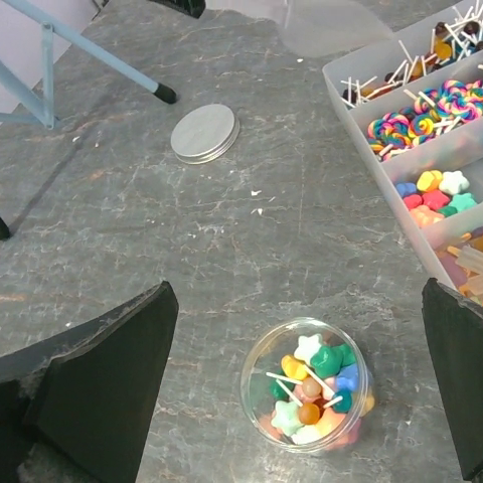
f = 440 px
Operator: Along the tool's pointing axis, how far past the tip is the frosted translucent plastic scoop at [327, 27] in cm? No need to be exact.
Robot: 27 cm
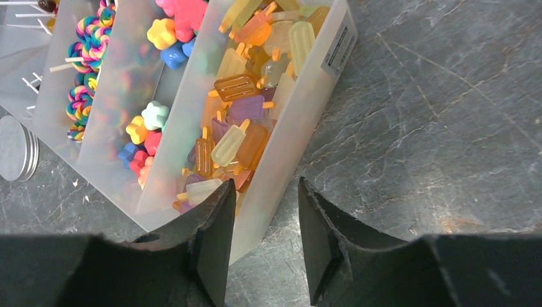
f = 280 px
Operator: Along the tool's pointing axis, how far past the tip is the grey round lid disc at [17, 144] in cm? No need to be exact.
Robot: 14 cm
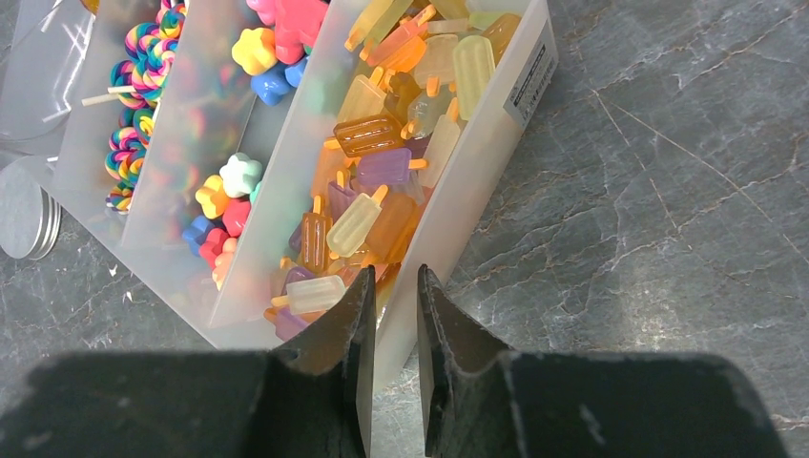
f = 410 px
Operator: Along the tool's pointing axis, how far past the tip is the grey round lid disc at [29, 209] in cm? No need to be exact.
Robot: 14 cm
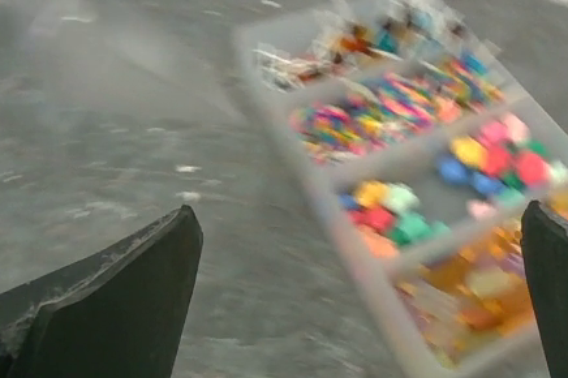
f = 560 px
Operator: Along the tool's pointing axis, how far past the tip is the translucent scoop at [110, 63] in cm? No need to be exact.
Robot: 26 cm
